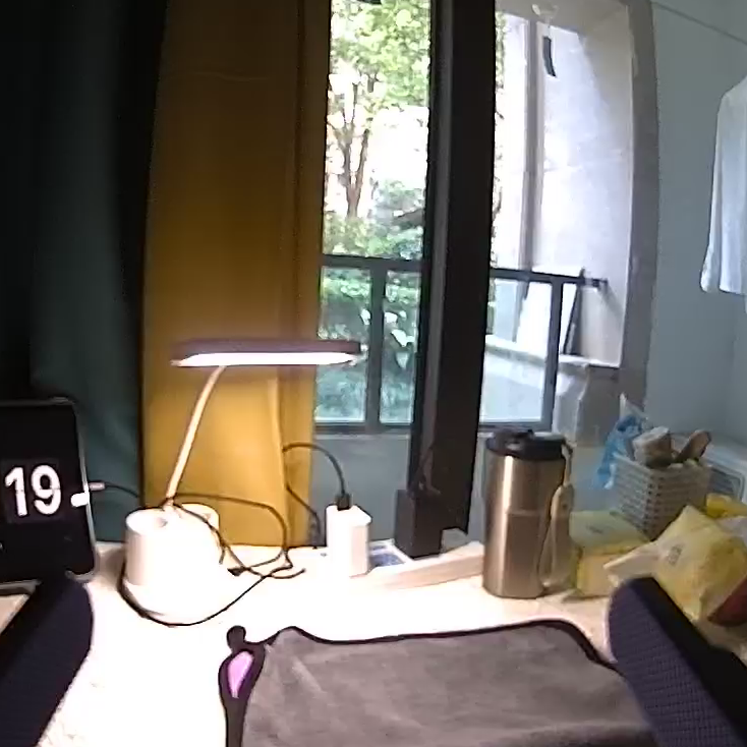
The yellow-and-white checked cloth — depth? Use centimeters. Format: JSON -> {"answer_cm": null}
